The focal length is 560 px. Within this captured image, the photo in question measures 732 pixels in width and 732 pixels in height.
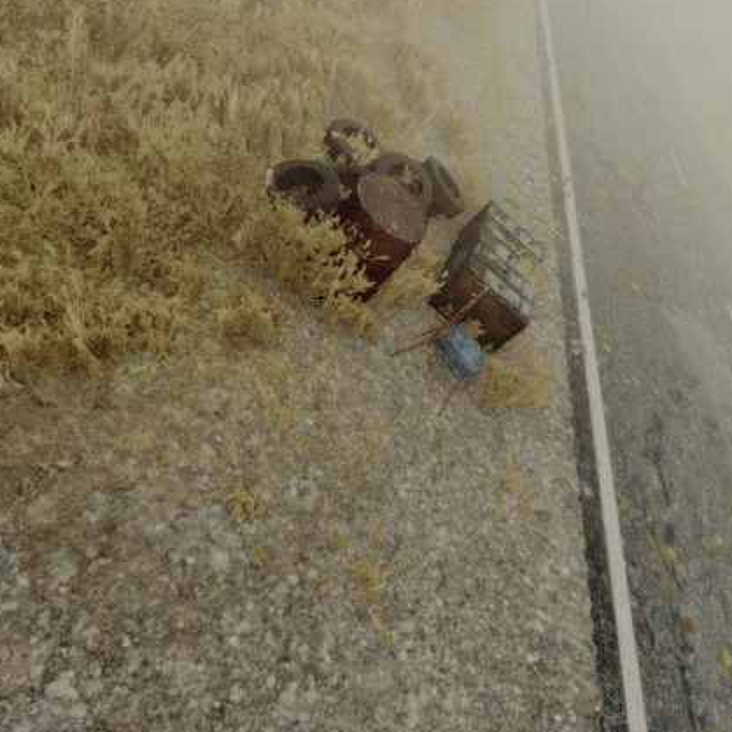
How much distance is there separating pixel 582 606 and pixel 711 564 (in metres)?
1.82

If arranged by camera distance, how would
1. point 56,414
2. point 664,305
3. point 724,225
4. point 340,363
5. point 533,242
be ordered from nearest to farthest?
point 56,414, point 340,363, point 533,242, point 664,305, point 724,225

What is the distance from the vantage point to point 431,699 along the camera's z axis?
10.3 ft

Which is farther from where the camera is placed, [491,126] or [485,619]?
[491,126]

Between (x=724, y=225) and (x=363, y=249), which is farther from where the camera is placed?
(x=724, y=225)

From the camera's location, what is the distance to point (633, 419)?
5.51m

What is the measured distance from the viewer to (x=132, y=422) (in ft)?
10.5

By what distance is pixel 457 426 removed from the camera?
4.39 m

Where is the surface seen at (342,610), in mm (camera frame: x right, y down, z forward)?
(-119, 1381, 3157)

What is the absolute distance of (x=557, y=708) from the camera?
11.5 feet

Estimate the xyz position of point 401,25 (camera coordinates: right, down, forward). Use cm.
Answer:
(47, -407, 680)

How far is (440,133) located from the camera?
668cm

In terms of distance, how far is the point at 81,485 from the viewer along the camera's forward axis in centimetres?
293

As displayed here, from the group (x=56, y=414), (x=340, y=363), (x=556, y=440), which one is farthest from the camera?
(x=556, y=440)

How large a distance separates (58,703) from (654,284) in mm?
7816

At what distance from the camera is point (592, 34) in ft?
44.2

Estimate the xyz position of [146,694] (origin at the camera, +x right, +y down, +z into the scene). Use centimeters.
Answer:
(-95, 144, 253)

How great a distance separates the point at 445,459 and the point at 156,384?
205 cm

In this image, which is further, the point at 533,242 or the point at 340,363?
the point at 533,242

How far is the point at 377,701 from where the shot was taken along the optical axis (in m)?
2.99

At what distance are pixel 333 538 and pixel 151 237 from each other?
2.19 metres

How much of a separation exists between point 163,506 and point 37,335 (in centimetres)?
110

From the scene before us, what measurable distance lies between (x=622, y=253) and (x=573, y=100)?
4042 mm
